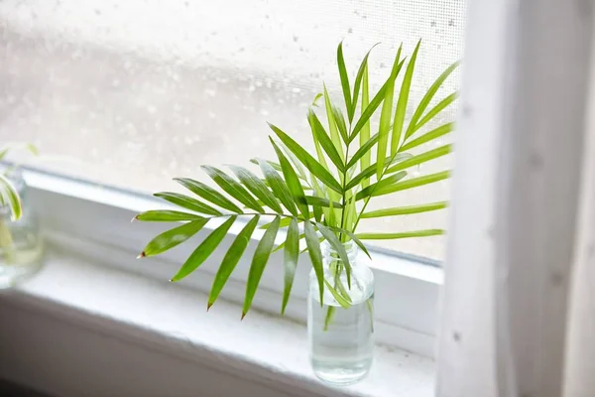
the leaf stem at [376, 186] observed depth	1.170 meters
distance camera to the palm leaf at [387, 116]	1.154 meters
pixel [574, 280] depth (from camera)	1.011 meters
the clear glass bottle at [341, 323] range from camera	1.242 meters
